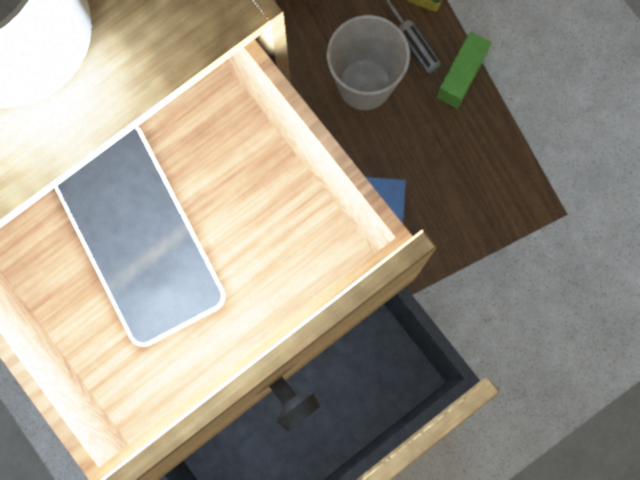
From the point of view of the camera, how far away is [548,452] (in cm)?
202.9

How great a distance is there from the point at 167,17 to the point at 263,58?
64 mm

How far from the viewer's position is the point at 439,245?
1203 millimetres

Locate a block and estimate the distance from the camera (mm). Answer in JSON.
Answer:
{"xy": [464, 69], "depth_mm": 1195}

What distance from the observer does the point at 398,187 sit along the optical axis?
1.18 metres

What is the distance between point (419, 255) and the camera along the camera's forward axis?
556 mm

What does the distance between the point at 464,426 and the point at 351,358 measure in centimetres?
36.5

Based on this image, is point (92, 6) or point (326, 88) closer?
point (92, 6)

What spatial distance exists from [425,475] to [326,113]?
428 millimetres

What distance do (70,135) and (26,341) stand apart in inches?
5.50

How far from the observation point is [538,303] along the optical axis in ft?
3.92

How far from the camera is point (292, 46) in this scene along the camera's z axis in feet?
4.07

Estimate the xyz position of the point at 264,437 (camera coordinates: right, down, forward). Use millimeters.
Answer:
(-45, 159, 844)

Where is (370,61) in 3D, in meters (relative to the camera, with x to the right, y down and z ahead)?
(0.059, -0.210, 1.234)

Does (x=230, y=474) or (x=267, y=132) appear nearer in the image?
(x=267, y=132)

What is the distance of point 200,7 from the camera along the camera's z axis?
0.57m

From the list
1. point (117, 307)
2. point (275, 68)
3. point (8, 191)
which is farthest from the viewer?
point (117, 307)

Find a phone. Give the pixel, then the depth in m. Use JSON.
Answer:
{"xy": [140, 241], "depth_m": 0.699}

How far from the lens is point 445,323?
119.1 centimetres
